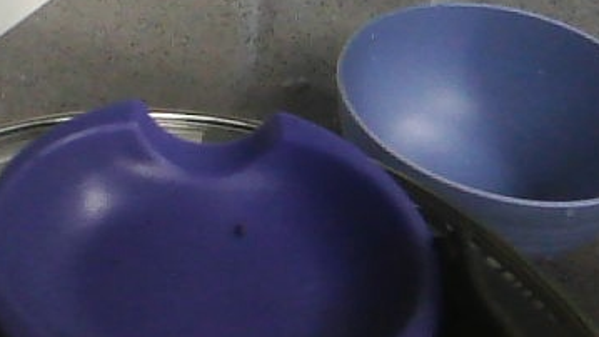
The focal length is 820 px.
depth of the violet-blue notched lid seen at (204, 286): 4.4 in
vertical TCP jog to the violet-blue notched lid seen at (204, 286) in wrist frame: 0.1 in up
